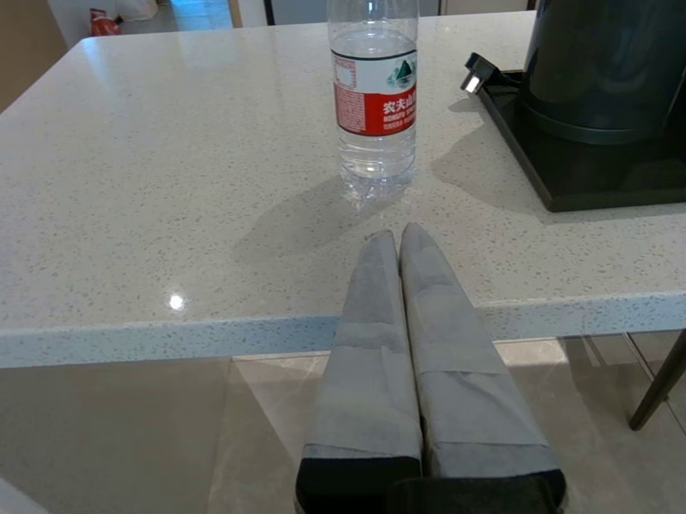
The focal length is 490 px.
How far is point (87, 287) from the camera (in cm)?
35.1
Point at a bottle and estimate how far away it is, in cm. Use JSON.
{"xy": [373, 24], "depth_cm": 31.7}
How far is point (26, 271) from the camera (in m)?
0.366
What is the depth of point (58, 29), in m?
2.671
